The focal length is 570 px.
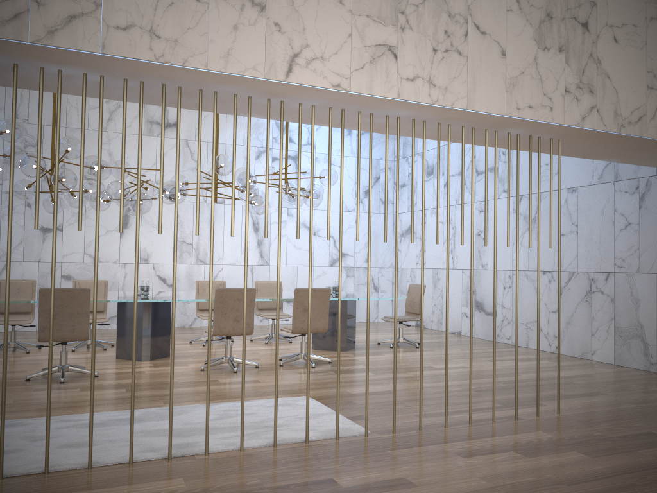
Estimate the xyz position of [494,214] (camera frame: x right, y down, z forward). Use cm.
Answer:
(141, -27, 481)

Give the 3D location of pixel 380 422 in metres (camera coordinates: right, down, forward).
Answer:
(0.43, 1.44, 4.66)

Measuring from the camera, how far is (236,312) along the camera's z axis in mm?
6811

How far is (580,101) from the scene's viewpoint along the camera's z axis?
4866 mm

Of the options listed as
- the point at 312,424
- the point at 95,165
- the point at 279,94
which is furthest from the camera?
the point at 95,165

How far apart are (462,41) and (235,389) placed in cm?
389

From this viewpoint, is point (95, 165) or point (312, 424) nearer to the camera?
point (312, 424)

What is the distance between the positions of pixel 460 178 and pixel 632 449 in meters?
7.46

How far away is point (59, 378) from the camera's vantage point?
20.3ft

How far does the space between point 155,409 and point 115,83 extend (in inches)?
107

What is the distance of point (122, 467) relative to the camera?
11.7 feet

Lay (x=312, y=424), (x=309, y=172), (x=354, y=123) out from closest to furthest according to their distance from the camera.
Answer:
1. (x=312, y=424)
2. (x=354, y=123)
3. (x=309, y=172)

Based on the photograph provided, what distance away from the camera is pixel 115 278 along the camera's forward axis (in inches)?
427

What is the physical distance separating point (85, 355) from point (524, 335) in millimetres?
6701

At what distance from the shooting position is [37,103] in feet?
34.0

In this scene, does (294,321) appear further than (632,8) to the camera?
Yes

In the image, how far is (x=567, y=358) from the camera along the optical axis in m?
8.21

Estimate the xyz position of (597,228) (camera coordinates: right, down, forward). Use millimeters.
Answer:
(3803, -250, 8058)

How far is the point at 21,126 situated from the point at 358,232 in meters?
4.94

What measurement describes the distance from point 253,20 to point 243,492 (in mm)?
2897

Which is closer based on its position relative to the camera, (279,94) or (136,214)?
(136,214)

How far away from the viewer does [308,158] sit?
12.5 m

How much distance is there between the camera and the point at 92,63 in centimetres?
352
